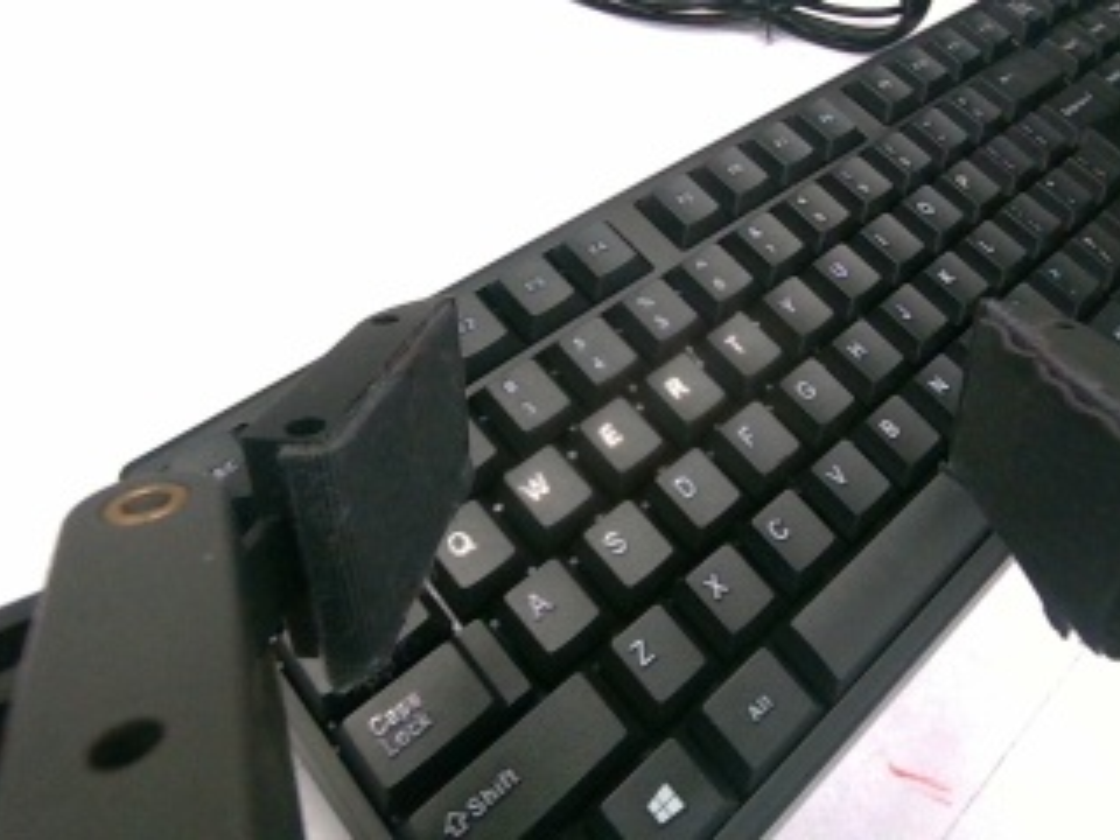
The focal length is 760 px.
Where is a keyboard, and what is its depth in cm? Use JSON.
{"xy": [719, 551], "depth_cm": 15.0}
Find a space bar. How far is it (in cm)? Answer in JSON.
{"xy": [848, 621], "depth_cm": 14.9}
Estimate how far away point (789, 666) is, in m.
0.145
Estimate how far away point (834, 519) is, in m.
0.162
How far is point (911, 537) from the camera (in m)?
0.160
